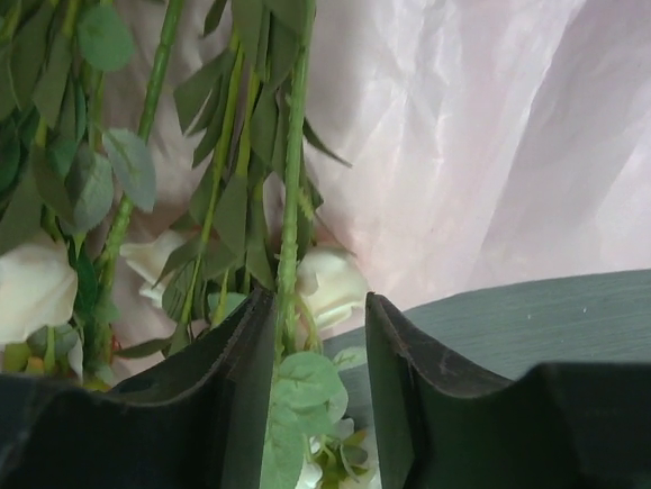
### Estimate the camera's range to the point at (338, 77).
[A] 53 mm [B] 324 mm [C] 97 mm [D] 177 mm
D

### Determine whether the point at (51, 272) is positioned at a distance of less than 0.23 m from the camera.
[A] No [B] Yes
B

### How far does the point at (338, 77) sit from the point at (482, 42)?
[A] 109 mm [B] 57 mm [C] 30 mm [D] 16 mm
B

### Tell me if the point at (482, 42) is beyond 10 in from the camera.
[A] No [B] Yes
A

